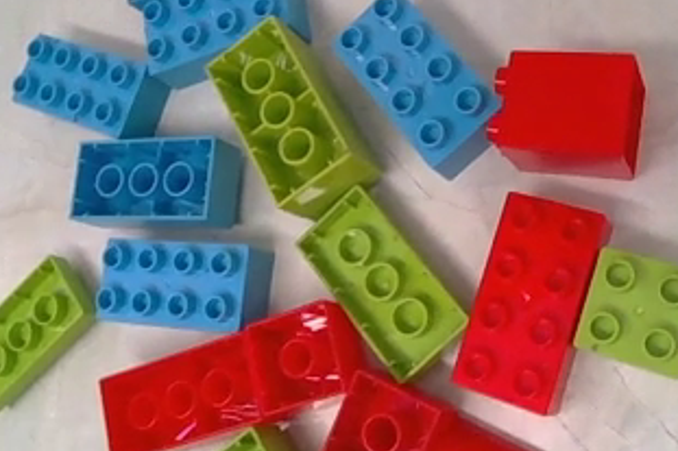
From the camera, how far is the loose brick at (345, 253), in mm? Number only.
300
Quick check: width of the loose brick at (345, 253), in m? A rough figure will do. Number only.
0.03
